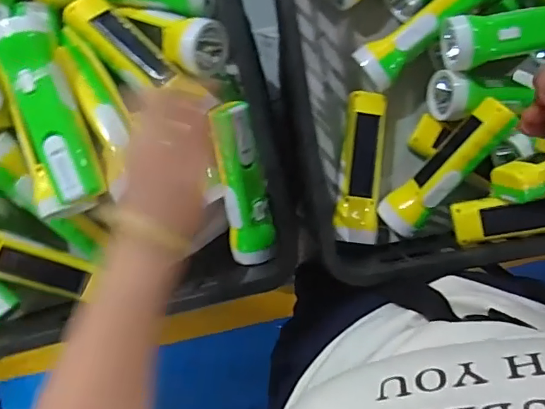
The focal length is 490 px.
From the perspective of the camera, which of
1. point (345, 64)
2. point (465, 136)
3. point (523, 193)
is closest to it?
point (523, 193)

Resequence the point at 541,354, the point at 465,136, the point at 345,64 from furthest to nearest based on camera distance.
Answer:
the point at 345,64 > the point at 465,136 > the point at 541,354

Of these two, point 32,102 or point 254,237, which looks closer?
point 32,102

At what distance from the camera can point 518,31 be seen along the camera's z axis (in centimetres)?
47.6

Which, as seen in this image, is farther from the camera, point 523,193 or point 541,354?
point 523,193

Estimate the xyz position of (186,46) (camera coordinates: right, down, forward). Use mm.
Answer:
(-82, -153, 476)

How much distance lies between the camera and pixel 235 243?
0.547 m

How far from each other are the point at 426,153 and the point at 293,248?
0.642 ft

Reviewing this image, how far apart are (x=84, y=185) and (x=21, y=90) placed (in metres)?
0.106

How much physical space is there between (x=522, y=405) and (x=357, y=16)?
0.511 meters

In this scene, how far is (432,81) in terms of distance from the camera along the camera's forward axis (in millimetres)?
542

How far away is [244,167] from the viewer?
507 millimetres

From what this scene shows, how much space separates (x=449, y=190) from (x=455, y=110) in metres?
0.087

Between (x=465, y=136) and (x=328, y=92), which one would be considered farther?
(x=328, y=92)

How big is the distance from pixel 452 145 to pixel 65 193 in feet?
1.269

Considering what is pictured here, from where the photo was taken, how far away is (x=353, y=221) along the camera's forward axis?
0.546m

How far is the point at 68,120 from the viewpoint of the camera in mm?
458

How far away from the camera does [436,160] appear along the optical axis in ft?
1.728

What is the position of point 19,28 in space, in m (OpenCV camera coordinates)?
(-0.232, -0.163, 0.462)

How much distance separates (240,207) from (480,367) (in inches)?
13.42

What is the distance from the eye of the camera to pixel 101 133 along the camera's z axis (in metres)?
0.468

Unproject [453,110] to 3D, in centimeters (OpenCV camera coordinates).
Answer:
(19.4, -10.0, 51.4)

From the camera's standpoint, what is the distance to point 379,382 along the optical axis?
0.721ft
